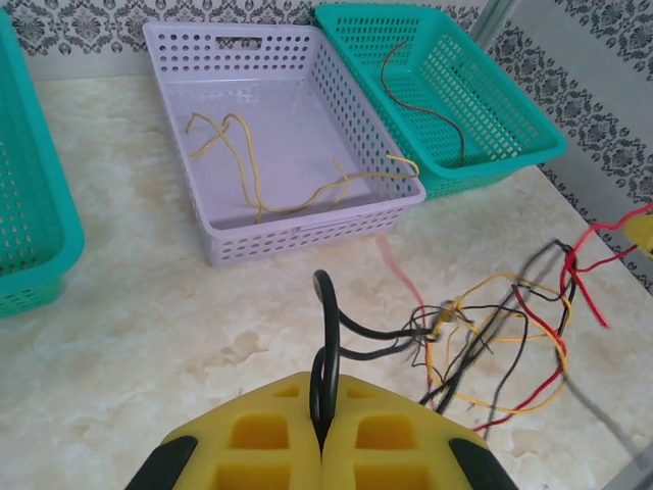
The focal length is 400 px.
The scene depth at the spot at pixel (587, 406) is 46.0 cm.
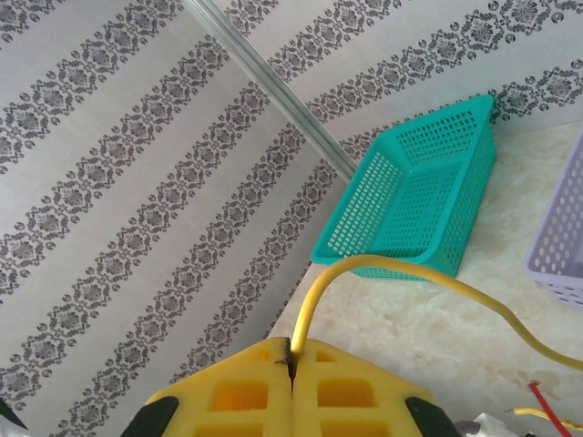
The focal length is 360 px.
The scene depth at the spot at pixel (207, 345) is 77.9 cm.
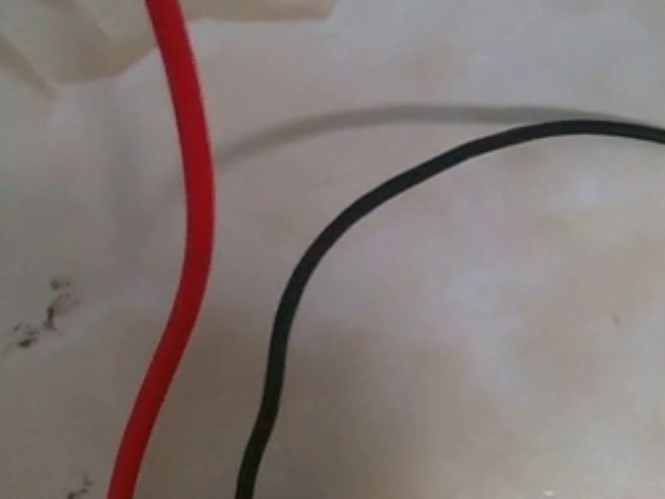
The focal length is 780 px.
The scene depth at the spot at pixel (406, 101) is 9.8 cm.
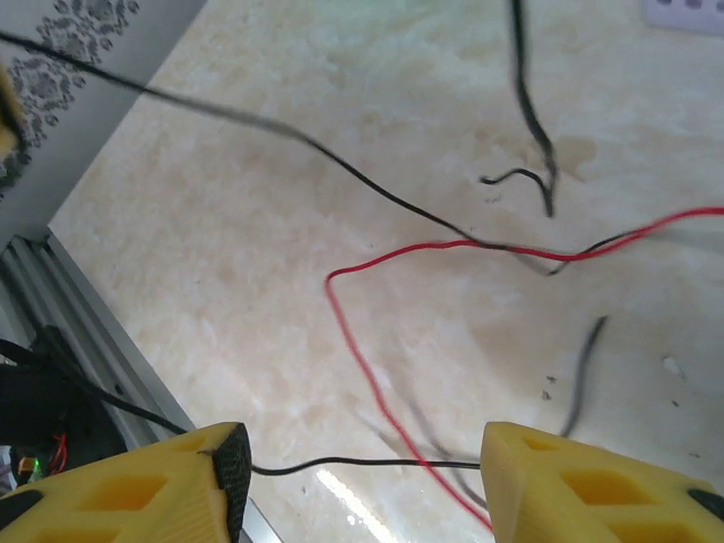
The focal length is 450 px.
The scene depth at the spot at pixel (605, 285) is 22.2 cm.
